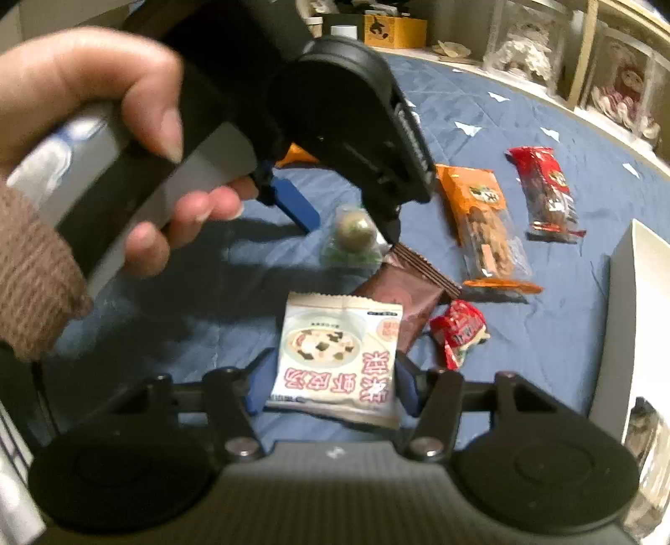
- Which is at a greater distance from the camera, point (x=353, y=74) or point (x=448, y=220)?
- point (x=448, y=220)
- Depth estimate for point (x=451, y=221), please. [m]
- around 0.240 m
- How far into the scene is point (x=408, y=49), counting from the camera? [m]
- around 0.593 m
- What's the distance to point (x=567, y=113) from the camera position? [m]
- around 0.384 m
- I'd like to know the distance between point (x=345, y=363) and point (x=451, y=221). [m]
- around 0.167 m
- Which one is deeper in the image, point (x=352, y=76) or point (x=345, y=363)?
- point (x=345, y=363)
